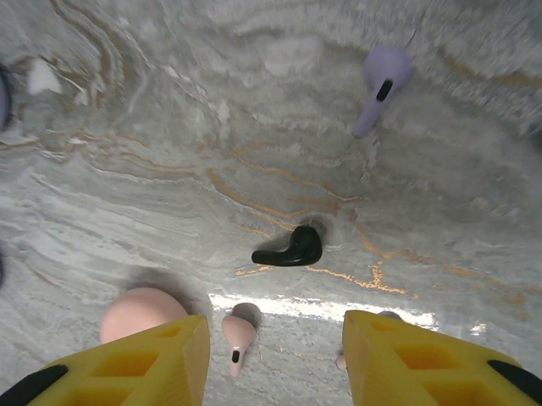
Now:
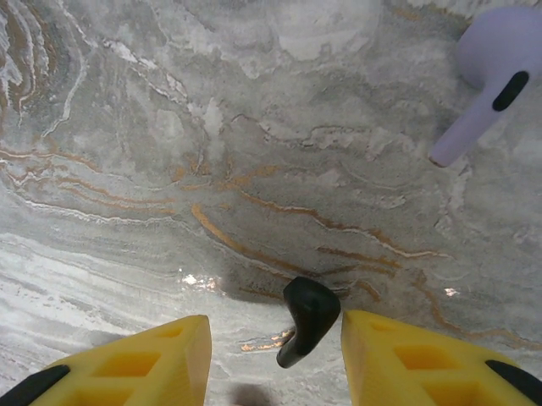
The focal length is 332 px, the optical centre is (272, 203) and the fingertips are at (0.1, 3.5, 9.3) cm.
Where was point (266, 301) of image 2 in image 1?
[253, 236]
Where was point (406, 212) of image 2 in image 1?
[342, 170]
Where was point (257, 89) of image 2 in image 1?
[251, 93]
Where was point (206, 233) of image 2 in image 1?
[215, 188]
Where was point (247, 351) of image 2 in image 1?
[240, 275]
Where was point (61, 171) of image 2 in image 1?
[123, 147]
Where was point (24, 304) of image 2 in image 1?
[84, 247]
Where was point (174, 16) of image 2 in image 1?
[203, 50]
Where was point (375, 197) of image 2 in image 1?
[322, 160]
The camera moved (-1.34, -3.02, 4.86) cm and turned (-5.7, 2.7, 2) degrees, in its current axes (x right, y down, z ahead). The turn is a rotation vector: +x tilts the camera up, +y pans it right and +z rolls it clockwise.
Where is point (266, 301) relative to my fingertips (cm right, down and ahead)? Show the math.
Same point in image 1: (253, 236)
Lens distortion: small
With the camera's turn undone = (253, 236) rotated by (5.7, -2.7, -2) degrees = (238, 204)
Disparity in y = 204 - 301 = -97 px
Pixels from centre = 204 - 203 = 1 px
Depth = (focal length · move down - pixels from centre · move ahead) / disparity = (332 · (-3.02) - 1 · 4.86) / (-97) = (-1002.64 - 4.86) / (-97) = -1007.5 / (-97) = 10.4 cm
Right of the camera = (x - centre x) · depth / focal length = (266 - 272) · 10.4 / 332 = -0.2 cm
Down from the camera = (y - centre y) · depth / focal length = (301 - 203) · 10.4 / 332 = 3.1 cm
Offset = (right, down, depth) - fingertips = (-0.2, 3.1, 10.4) - (0.1, 3.5, 9.3) = (-0.3, -0.4, 1.1) cm
Would the fingertips close on that exact spot? maybe
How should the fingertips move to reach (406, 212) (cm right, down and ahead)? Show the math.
Same point in image 1: (342, 170)
Lens distortion: small
With the camera's turn undone = (342, 170) rotated by (5.7, -2.7, -2) degrees = (325, 134)
Disparity in x = 325 - 406 = -81 px
Pixels from centre = 325 - 272 = 53 px
Depth = (focal length · move right - pixels from centre · move ahead) / disparity = (332 · (-1.34) - 53 · 4.86) / (-81) = (-444.88 - 257.58) / (-81) = -702.46 / (-81) = 8.7 cm
Right of the camera = (x - centre x) · depth / focal length = (406 - 272) · 8.7 / 332 = 3.5 cm
Down from the camera = (y - centre y) · depth / focal length = (212 - 203) · 8.7 / 332 = 0.2 cm
Offset = (right, down, depth) - fingertips = (3.5, 0.2, 8.7) - (0.1, 3.5, 9.3) = (3.4, -3.3, -0.6) cm
Would the fingertips close on that exact spot? no
